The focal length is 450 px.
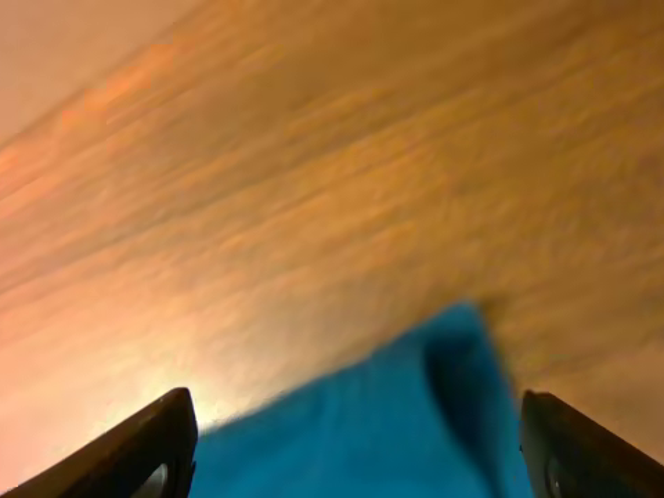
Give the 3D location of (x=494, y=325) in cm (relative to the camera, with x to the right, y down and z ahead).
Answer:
(5.9, 2.8, 15.9)

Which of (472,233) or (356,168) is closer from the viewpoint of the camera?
(472,233)

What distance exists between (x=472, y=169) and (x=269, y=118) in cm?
10.5

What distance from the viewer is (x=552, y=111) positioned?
6.59 inches

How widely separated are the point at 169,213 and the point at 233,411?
0.11 m

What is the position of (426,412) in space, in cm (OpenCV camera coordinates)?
(3.5, 6.0, 16.3)

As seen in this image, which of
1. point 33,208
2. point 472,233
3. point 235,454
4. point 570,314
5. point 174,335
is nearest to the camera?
point 570,314

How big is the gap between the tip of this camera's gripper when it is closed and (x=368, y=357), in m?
0.08

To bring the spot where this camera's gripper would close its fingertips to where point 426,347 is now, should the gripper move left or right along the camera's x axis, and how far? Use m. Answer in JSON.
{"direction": "right", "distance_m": 0.029}

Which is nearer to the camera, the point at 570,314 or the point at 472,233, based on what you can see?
the point at 570,314

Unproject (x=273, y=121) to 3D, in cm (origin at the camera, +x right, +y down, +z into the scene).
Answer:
(-2.8, -6.3, 22.4)

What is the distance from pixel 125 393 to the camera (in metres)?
0.22

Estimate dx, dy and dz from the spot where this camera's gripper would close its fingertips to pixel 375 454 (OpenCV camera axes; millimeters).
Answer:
(9, 42, 73)

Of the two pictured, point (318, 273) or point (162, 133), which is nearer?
point (318, 273)

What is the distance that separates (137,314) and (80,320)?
0.04 metres

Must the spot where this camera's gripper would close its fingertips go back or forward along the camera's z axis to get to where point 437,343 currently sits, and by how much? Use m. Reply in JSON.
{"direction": "forward", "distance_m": 0.072}

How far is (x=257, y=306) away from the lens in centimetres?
20.3

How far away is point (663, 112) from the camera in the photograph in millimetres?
151

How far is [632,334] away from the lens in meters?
0.14

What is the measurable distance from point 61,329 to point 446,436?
8.25 inches

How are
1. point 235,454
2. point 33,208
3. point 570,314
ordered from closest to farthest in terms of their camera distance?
point 570,314
point 235,454
point 33,208

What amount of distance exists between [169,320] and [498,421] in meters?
0.15

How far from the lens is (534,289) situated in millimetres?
156

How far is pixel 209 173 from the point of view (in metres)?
0.23

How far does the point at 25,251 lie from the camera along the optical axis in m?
0.28

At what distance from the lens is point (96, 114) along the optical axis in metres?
0.28

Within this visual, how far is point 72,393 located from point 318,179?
0.549 feet
